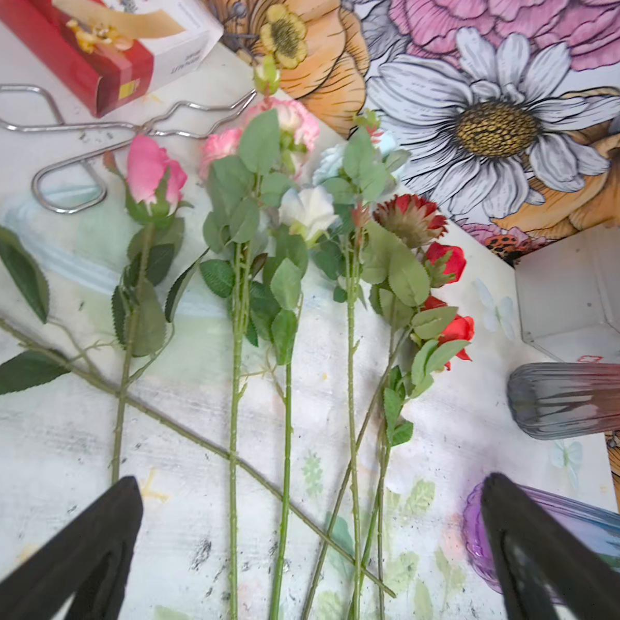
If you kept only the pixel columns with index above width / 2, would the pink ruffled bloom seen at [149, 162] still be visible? no
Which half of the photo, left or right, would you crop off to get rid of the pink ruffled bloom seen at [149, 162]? left
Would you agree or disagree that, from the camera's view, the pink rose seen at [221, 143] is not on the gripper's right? agree
